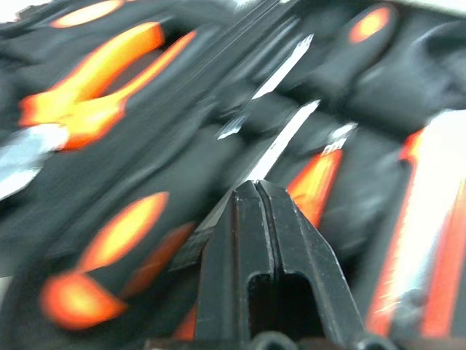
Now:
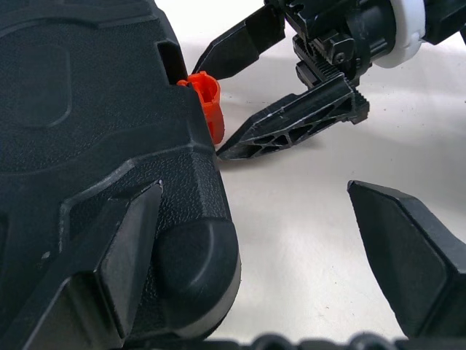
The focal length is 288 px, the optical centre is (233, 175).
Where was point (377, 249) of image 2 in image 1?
on the gripper
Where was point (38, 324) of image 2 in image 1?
on the gripper
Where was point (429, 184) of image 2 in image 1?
out of view
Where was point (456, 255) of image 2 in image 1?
on the gripper
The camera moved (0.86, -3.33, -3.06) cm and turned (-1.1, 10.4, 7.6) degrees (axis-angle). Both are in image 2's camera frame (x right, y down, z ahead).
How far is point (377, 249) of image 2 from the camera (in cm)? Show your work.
Same point in image 1: it moves with the camera, so can't triangulate
Estimated depth ≈ 8.6 cm
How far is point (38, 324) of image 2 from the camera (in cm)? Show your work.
Same point in image 1: it moves with the camera, so can't triangulate
Estimated depth ≈ 5.0 cm
